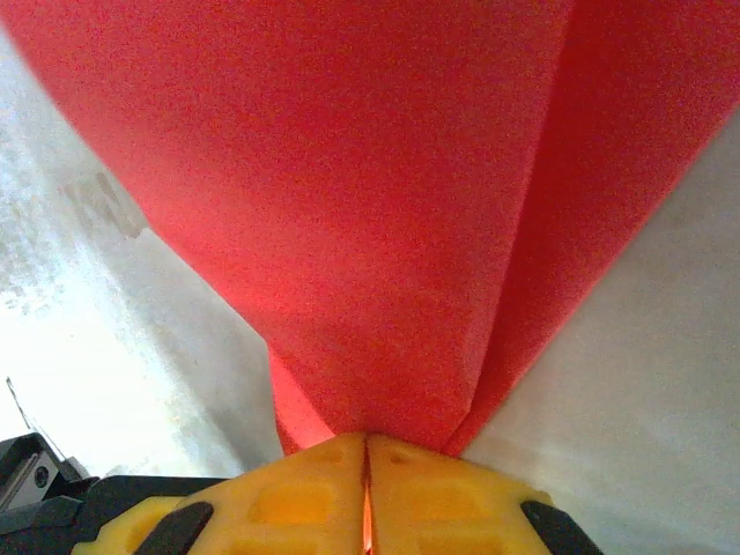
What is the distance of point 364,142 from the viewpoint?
0.198ft

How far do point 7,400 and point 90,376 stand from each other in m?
0.469

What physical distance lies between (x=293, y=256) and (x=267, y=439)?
0.226 ft

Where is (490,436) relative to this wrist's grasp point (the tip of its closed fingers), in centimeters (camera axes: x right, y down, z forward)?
(1.8, -1.1, -2.2)

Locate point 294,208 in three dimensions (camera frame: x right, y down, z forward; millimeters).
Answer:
(-12, -12, 74)

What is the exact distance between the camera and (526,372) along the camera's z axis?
0.062 metres

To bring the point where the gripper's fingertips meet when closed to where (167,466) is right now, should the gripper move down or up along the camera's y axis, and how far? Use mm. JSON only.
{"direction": "down", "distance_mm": 50}

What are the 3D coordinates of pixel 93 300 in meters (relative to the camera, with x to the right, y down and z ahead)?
(-0.119, 0.008, 0.193)

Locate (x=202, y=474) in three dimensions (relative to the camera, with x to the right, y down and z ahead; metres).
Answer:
(-0.066, 0.075, 0.177)

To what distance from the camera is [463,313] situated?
0.204ft

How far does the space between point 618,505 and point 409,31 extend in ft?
0.215

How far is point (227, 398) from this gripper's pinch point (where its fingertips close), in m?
0.059

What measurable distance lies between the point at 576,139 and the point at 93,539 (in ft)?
0.395

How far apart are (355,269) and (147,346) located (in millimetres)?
126

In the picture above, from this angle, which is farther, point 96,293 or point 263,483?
point 96,293

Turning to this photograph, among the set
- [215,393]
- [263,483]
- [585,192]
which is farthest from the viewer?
[215,393]

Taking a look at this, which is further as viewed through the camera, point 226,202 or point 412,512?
point 226,202

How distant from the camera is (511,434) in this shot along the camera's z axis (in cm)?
6.8

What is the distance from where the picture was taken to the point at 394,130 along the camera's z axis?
0.187ft

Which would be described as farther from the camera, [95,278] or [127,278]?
[95,278]

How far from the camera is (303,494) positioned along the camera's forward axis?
0.231 feet

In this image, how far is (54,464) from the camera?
0.139 metres

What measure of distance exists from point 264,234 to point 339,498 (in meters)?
0.046

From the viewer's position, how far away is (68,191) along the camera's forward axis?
16.5 centimetres

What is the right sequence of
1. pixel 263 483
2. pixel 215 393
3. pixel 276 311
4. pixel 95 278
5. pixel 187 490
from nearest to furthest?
pixel 263 483, pixel 276 311, pixel 187 490, pixel 215 393, pixel 95 278

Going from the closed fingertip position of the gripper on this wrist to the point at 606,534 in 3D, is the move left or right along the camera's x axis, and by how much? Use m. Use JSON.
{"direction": "right", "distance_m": 0.033}

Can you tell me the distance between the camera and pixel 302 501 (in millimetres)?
71
